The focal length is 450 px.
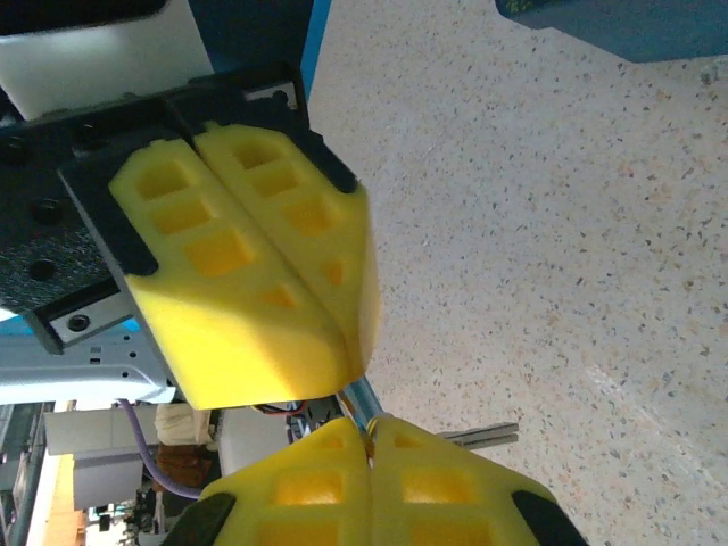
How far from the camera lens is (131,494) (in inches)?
188.78

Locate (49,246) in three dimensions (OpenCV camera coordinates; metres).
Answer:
(-0.079, -0.008, 0.111)

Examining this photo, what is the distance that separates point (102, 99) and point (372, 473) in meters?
0.111

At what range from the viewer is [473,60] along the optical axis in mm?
284

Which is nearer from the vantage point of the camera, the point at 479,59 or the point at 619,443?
the point at 619,443

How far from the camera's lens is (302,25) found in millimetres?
615

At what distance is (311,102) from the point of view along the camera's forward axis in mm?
558

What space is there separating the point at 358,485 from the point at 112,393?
40.3 centimetres

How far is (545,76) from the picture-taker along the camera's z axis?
0.763ft

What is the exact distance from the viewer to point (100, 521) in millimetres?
4546

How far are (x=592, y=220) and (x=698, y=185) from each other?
45 millimetres

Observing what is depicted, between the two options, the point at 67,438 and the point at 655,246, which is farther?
the point at 67,438

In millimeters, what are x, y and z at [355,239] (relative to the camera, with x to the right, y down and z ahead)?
(-2, -7, 87)

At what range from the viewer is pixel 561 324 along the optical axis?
218 millimetres

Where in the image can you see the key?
[478,435]

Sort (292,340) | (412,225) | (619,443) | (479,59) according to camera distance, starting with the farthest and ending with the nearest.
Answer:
(412,225) > (479,59) > (619,443) > (292,340)

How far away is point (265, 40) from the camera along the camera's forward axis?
60.8 cm

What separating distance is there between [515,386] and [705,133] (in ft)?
0.472
